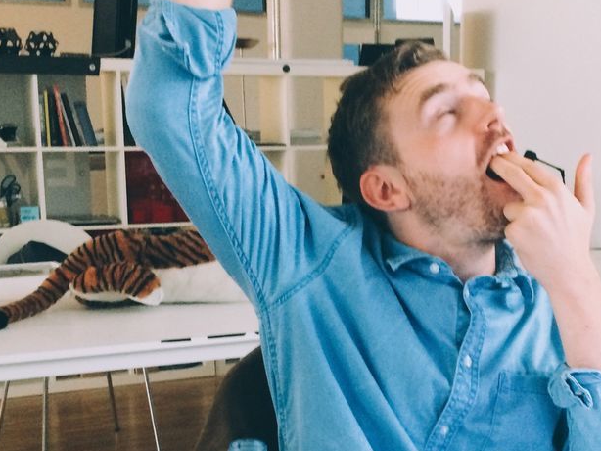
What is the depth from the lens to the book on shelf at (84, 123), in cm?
526.2
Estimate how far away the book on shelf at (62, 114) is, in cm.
517.6
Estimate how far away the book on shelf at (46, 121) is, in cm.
515.6
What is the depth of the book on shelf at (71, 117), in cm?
520.3
